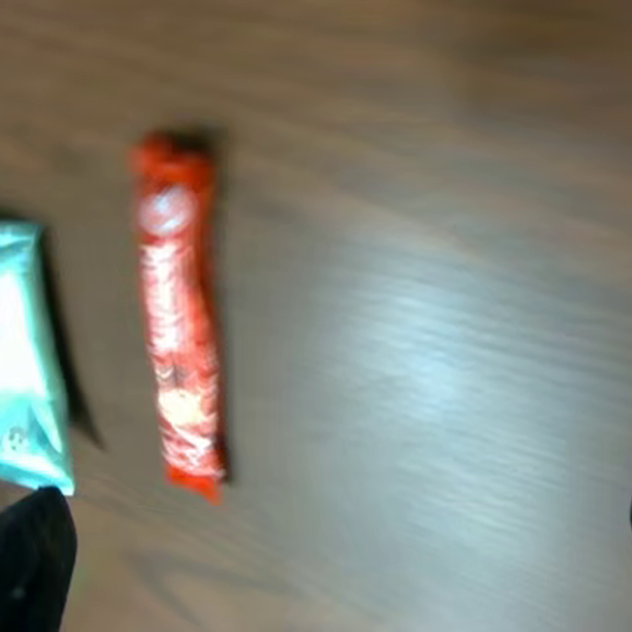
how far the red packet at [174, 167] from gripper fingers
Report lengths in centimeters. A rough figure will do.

14

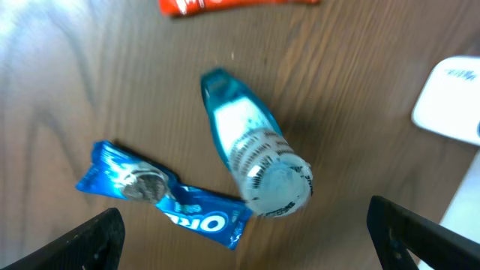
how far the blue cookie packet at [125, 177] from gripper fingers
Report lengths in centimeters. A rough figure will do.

18

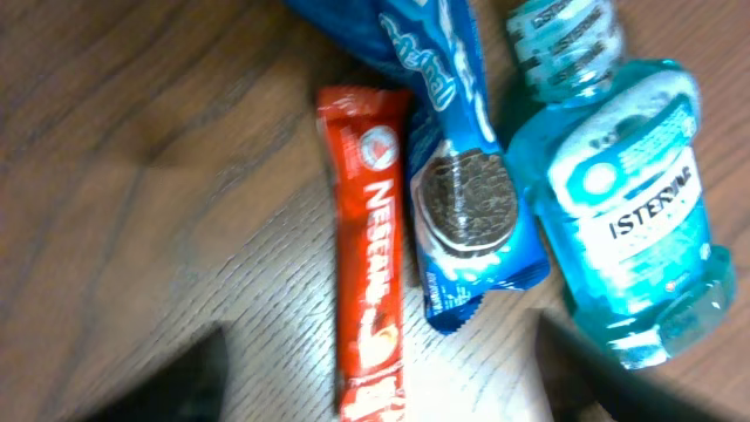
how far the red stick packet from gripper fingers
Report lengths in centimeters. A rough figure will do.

8

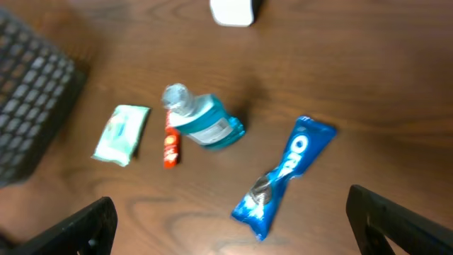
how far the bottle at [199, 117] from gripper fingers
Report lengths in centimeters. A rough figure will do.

20

